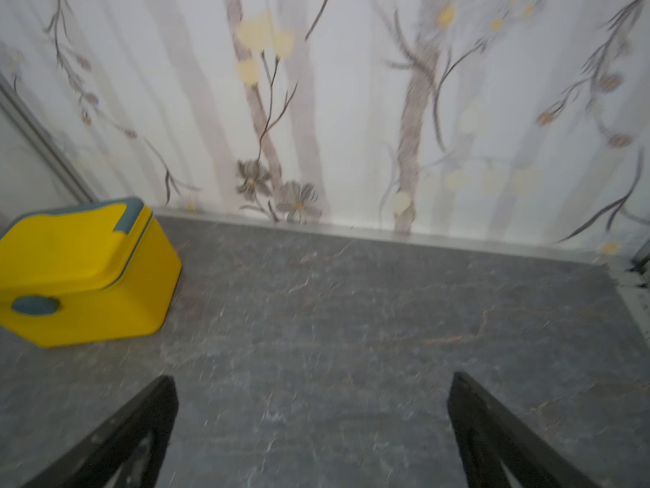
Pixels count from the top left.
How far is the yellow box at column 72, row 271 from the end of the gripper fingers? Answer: About 0.395 meters
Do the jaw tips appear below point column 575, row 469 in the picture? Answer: No
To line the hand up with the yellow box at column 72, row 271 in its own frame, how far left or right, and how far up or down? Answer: 0.301 meters left / 0.106 meters down
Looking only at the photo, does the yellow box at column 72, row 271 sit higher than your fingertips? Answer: Yes
